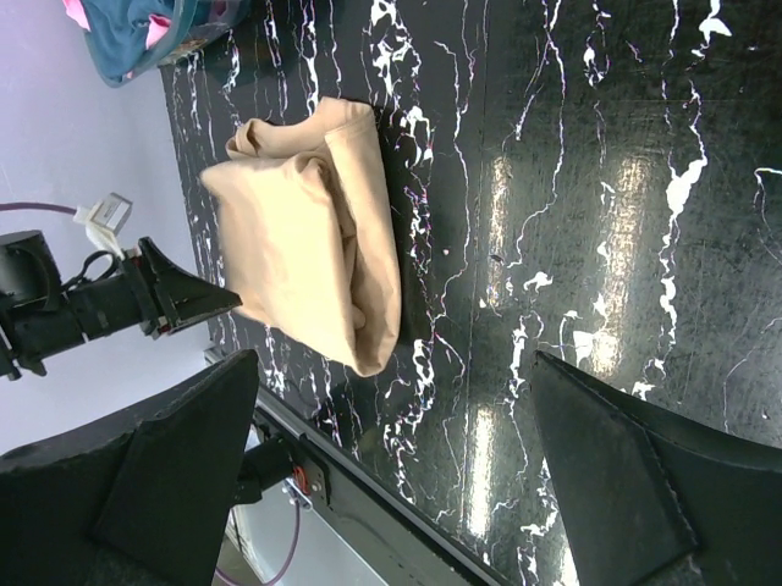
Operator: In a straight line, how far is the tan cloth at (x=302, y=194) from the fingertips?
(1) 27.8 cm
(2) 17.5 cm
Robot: 1
